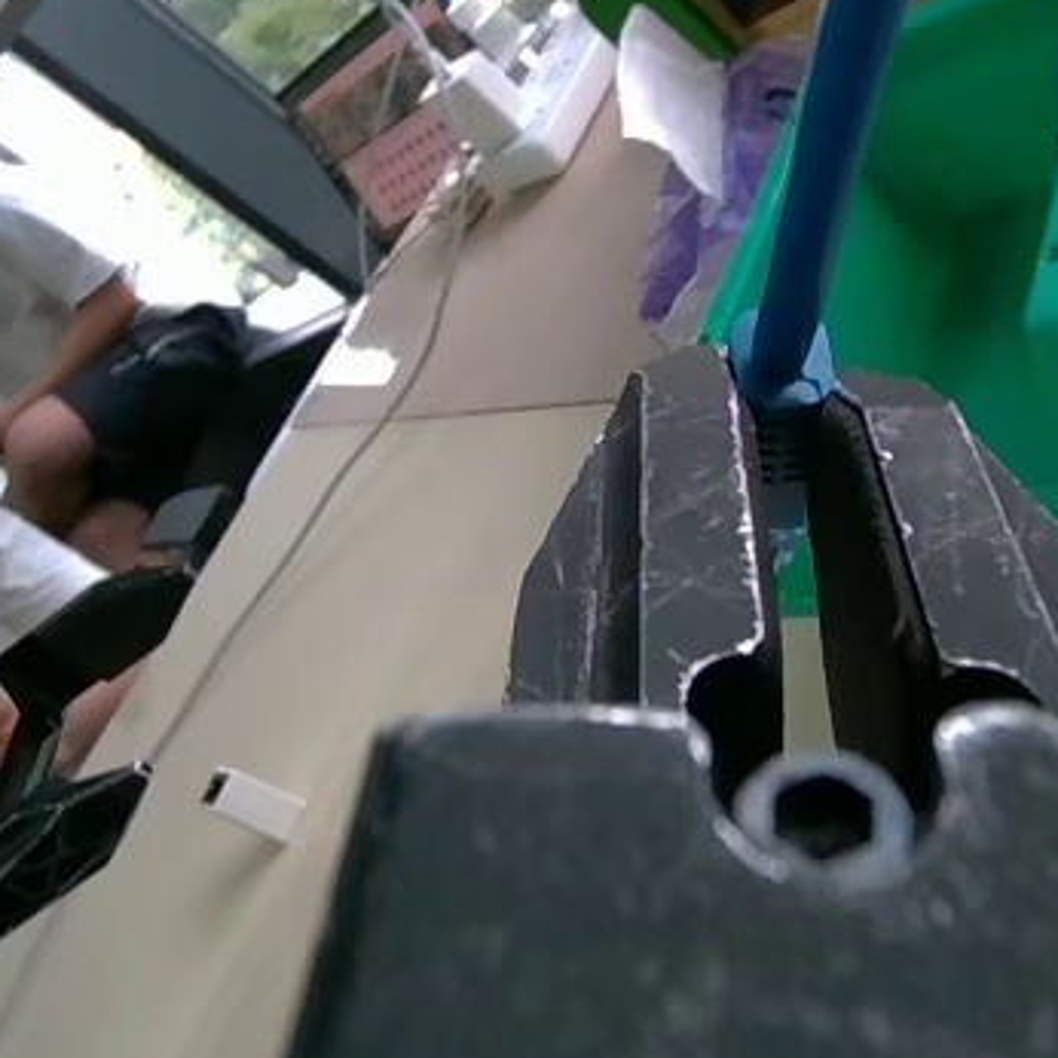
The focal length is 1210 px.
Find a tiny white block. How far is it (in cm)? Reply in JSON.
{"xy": [255, 802], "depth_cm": 48.6}
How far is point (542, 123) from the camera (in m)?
0.745
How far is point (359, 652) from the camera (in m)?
0.548
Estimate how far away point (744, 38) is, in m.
0.516
